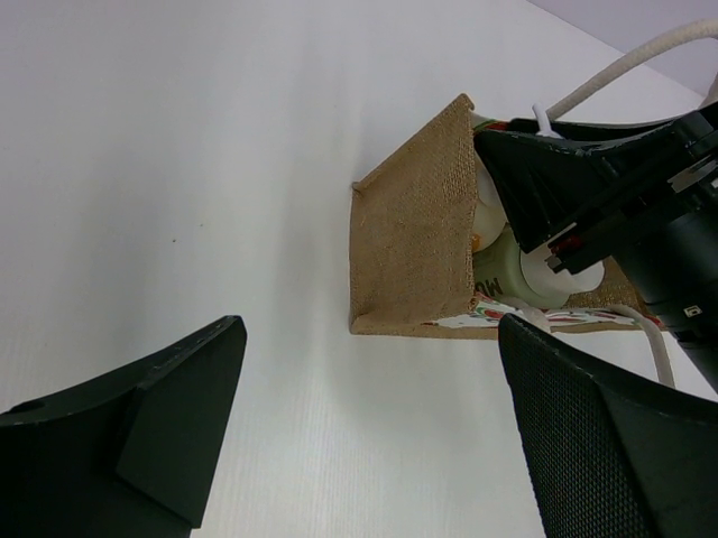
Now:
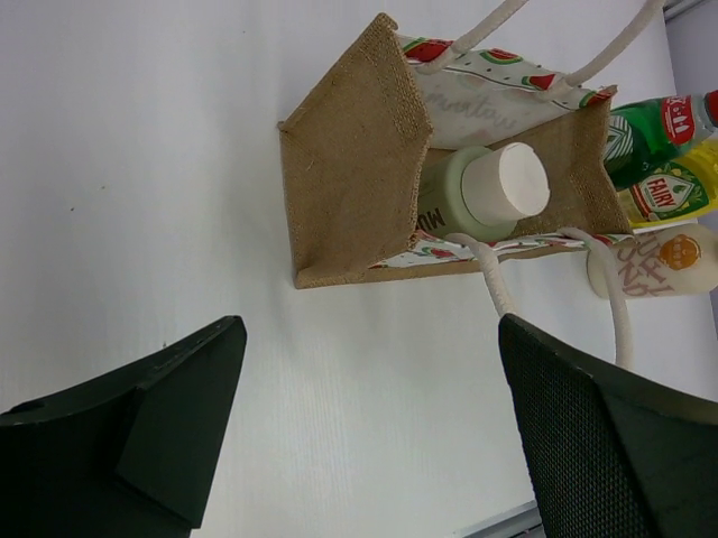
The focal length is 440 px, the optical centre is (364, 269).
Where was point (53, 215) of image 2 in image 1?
[153, 243]
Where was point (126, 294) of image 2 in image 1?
[201, 319]
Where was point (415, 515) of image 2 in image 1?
out of view
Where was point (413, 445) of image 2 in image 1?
[446, 507]
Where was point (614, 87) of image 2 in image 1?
hidden
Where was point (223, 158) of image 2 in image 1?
[301, 209]
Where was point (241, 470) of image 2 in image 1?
[278, 503]
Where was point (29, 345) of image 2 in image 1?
[115, 354]
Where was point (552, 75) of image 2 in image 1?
hidden
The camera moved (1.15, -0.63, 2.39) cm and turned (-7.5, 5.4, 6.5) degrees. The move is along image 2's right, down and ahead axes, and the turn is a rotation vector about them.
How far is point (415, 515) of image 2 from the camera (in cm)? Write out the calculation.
Match in image 1: out of view, so can't triangulate
Depth by eye ≈ 38.2 cm
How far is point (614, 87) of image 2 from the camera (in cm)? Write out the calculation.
Match in image 1: hidden, so can't triangulate
Depth by eye ≈ 33.3 cm
